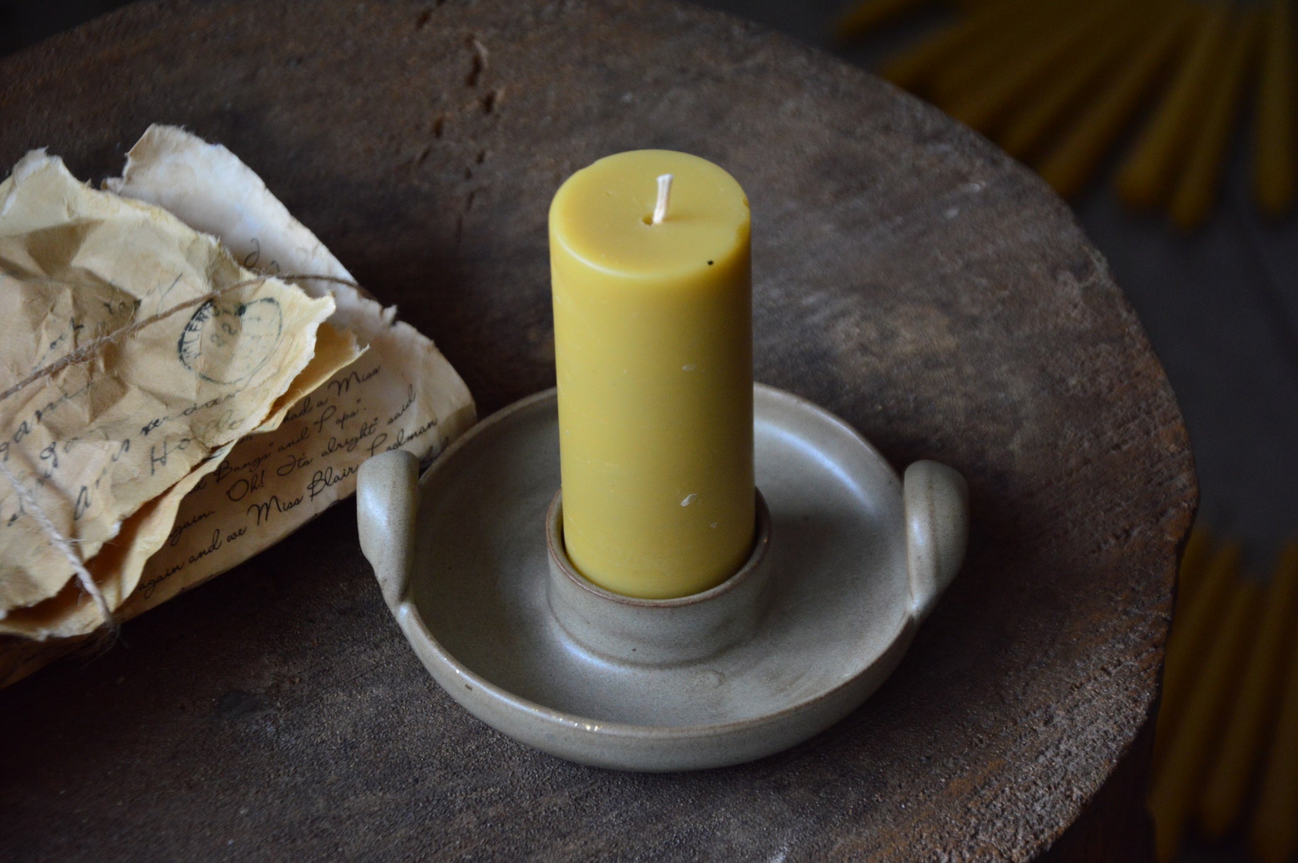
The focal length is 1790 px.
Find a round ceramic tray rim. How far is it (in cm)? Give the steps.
Pixel: (618, 725)
Edges: (400, 605), (910, 609)
Size in pixels = √((910 − 400)² + (609 − 605)²) = 510 px
Real size ≈ 13.4 cm
Distance = focal length × real size ÷ size in pixels = 1790 × 13.4 ÷ 510 = 47.0 cm
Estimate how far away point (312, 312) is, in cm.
56.3
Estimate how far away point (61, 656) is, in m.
0.530
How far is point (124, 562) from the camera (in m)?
0.528
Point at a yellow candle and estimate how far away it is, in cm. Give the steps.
Pixel: (652, 373)
Edges: (648, 151), (659, 595)
Size in pixels = √((659 − 648)² + (595 − 151)²) = 444 px
Real size ≈ 11.5 cm
Distance = focal length × real size ÷ size in pixels = 1790 × 11.5 ÷ 444 = 46.4 cm
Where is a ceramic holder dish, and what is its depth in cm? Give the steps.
Pixel: (684, 645)
Edges: (383, 593), (944, 588)
Size in pixels = √((944 − 383)² + (593 − 588)²) = 561 px
Real size ≈ 16.1 cm
Distance = focal length × real size ÷ size in pixels = 1790 × 16.1 ÷ 561 = 51.4 cm
